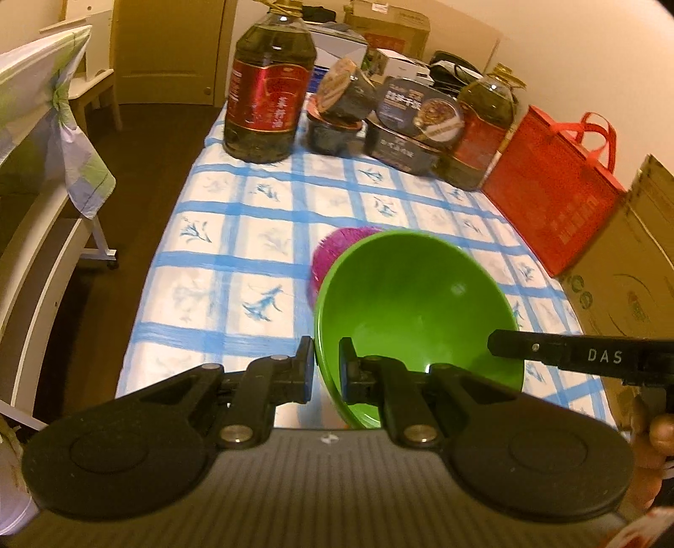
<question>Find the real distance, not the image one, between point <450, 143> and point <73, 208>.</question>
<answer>Approximately 99.8 cm.</answer>
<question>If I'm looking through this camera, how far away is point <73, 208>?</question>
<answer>Approximately 64.3 cm.</answer>
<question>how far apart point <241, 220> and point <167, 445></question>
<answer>Approximately 45.9 cm.</answer>
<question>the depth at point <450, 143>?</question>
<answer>Approximately 65.3 cm.</answer>
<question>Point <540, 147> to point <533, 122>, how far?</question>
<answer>Approximately 6.5 cm.</answer>
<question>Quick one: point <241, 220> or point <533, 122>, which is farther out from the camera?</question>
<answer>Point <533, 122>.</answer>
